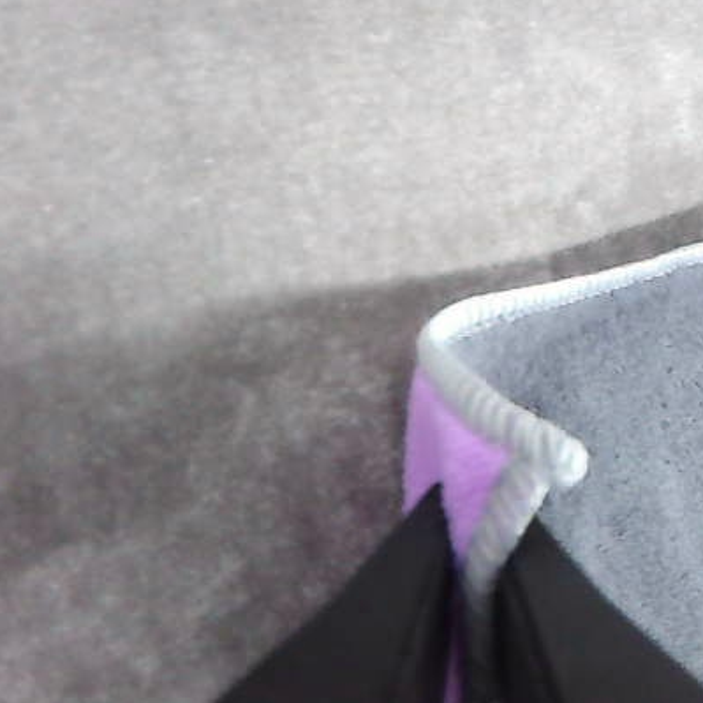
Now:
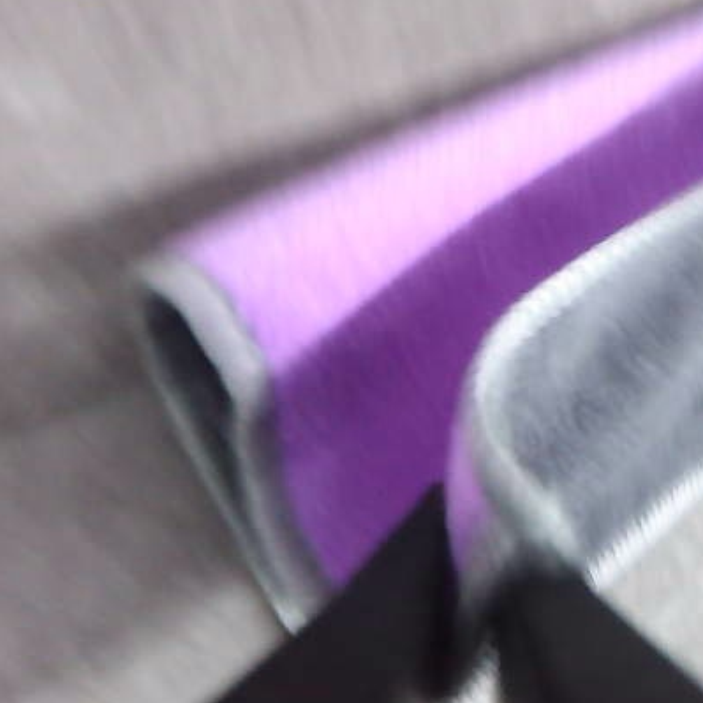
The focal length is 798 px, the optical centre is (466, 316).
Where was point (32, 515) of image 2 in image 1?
out of view
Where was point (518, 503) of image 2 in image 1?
moved
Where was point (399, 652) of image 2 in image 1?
on the gripper
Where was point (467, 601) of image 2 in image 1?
on the gripper
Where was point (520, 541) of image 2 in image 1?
on the gripper
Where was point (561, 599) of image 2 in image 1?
on the gripper
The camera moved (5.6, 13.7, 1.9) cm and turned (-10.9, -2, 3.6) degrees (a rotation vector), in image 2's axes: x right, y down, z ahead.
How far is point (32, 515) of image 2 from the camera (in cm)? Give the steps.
Match in image 1: out of view, so can't triangulate
Depth ≈ 12.3 cm
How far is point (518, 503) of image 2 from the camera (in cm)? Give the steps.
Match in image 1: it moved, so can't triangulate
Depth ≈ 11.1 cm
